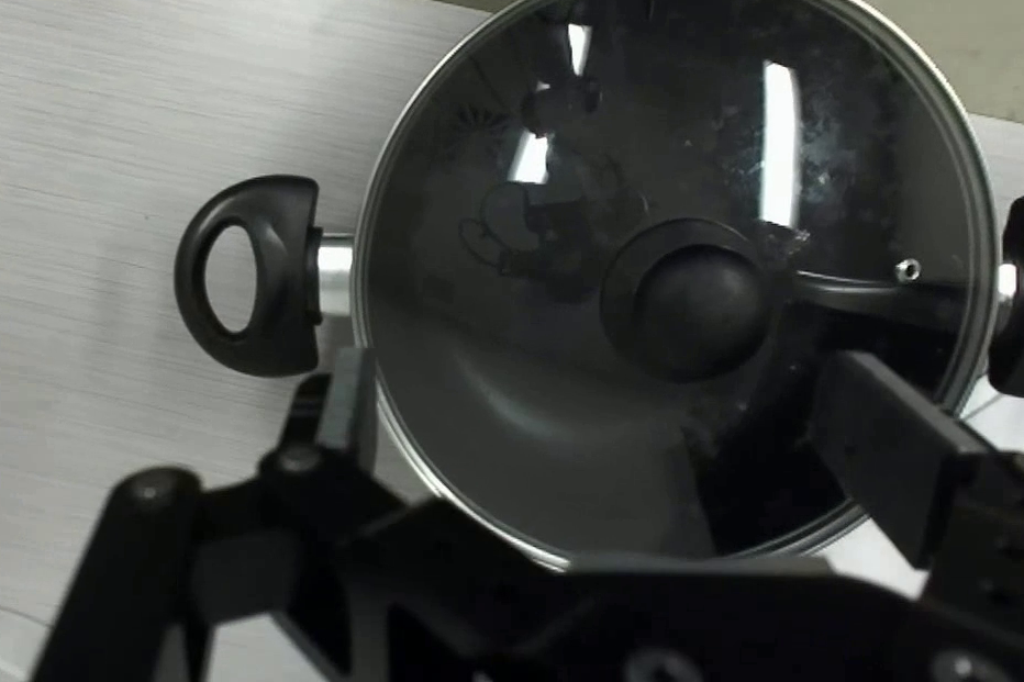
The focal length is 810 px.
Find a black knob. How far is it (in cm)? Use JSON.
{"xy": [701, 312], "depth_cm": 27.1}
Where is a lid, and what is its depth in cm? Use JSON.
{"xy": [677, 211], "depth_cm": 29.9}
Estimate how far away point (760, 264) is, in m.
0.275
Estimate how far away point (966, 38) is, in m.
1.232
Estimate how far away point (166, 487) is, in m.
0.107
